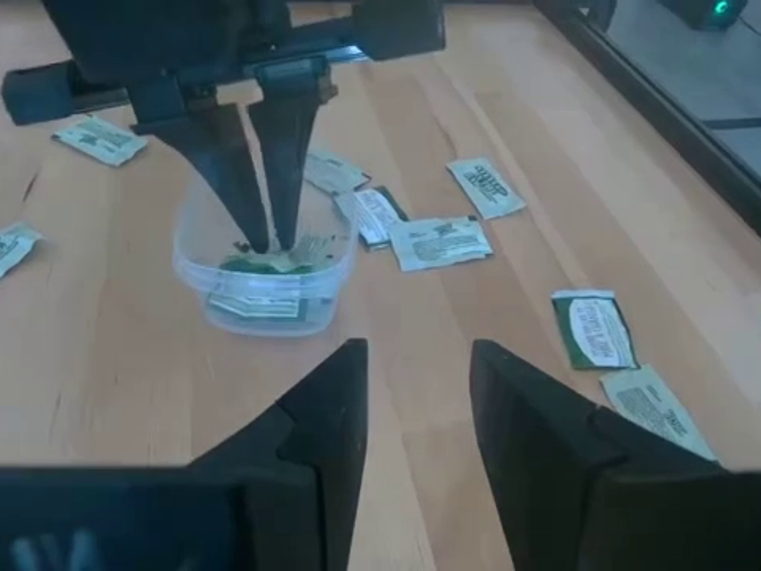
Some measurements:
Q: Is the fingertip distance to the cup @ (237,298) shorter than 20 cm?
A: Yes
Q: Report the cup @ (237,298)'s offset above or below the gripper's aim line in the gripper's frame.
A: Down: 3.6 cm
